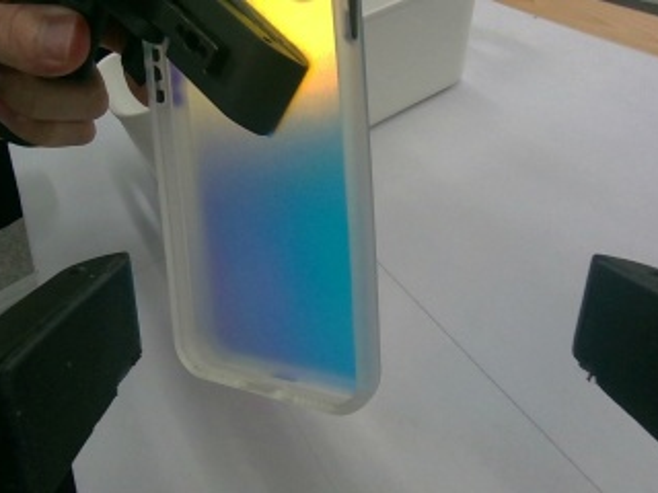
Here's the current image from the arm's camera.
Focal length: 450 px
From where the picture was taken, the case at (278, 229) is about 13.3 cm away.
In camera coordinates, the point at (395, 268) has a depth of 27.5 cm.
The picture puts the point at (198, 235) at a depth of 14.7 cm.
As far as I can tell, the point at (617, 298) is 8.2 cm from the camera.
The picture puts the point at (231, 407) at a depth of 23.4 cm.
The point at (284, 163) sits 12.8 cm from the camera.
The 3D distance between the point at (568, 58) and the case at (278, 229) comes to 36.8 cm.
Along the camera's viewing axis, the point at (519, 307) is 24.6 cm out.
